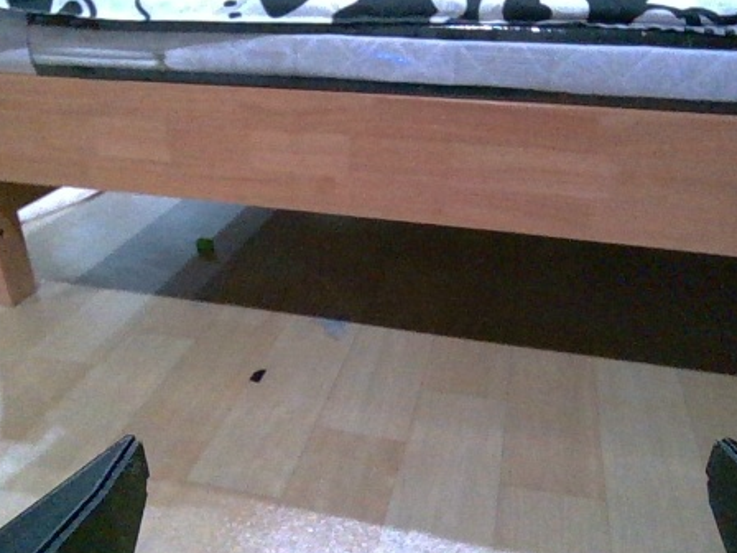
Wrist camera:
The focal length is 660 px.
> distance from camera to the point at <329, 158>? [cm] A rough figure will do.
91 centimeters
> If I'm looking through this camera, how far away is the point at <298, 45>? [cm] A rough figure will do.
87 centimeters
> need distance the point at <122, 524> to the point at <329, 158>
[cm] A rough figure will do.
84 centimeters
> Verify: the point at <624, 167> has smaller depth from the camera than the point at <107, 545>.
No
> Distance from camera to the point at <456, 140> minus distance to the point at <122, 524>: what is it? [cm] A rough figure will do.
77 centimeters
